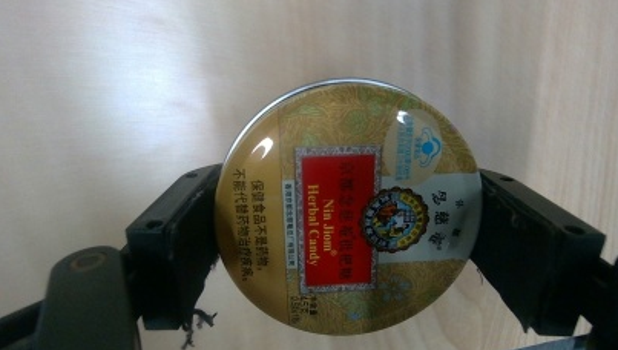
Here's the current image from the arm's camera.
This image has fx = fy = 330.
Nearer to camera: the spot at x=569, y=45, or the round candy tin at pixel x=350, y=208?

The round candy tin at pixel x=350, y=208.

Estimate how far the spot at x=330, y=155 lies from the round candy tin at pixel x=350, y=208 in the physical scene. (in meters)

Around 0.014 m.

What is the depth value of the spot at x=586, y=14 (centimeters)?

Around 13.8 cm.

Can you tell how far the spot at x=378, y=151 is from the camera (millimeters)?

Around 78 mm.

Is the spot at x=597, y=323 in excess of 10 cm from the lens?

No.

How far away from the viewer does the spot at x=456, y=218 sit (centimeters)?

Around 8.5 cm.

